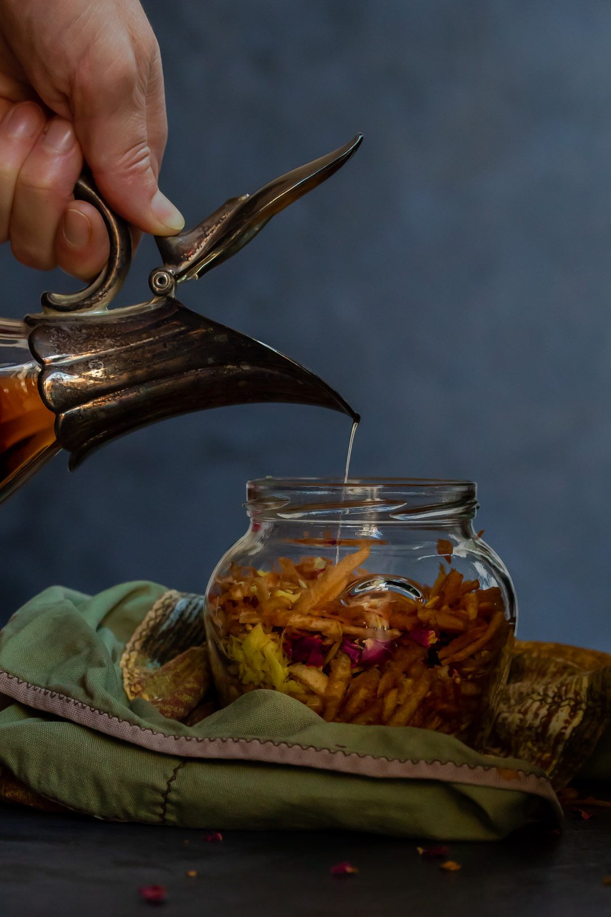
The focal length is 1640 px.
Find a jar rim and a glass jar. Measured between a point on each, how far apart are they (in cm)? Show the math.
Jar rim: at (362, 499), depth: about 56.2 cm
Glass jar: at (365, 604), depth: about 53.8 cm
Difference in the image plane: about 3.4 cm
Depth difference = 56.2 - 53.8 = 2.4 cm
Total distance = sqrt(difference in the image plane^2 + depth difference^2) = sqrt(3.4^2 + 2.4^2) = 4.2 cm
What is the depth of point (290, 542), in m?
0.58
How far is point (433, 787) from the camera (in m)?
0.49
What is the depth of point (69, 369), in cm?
52.4
